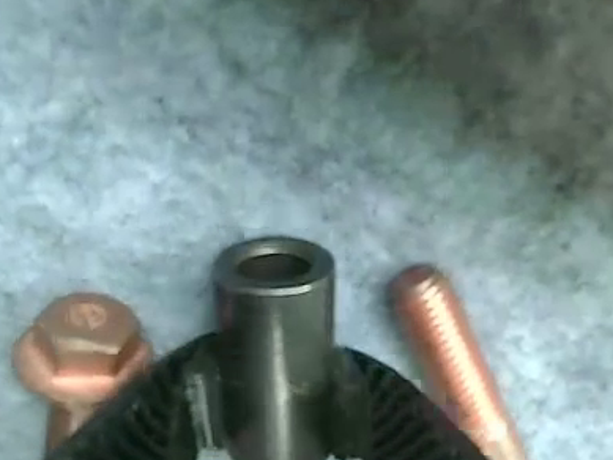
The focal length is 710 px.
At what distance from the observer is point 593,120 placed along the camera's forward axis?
101 millimetres

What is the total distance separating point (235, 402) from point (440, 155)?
4.8 centimetres

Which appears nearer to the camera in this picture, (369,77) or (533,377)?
(369,77)

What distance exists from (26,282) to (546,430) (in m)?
0.09

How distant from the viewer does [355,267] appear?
111 mm

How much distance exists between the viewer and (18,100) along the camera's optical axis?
0.332ft

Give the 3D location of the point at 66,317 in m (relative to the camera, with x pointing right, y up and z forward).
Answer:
(-0.037, -0.013, 0.110)

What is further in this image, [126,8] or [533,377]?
[533,377]

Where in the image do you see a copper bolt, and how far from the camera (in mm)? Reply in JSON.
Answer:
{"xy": [85, 347], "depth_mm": 108}

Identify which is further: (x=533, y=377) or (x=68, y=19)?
(x=533, y=377)

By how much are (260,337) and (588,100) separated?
0.186ft

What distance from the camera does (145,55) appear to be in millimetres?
98

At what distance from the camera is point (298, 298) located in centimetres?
9.8

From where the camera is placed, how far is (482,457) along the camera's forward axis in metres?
0.09

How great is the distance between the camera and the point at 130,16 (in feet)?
0.32

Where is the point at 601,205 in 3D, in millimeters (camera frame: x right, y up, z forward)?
(44, 4, 106)

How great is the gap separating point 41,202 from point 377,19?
56 millimetres

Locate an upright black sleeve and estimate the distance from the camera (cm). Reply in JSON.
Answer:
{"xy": [274, 320], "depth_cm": 9.8}

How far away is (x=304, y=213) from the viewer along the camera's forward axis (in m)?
0.11
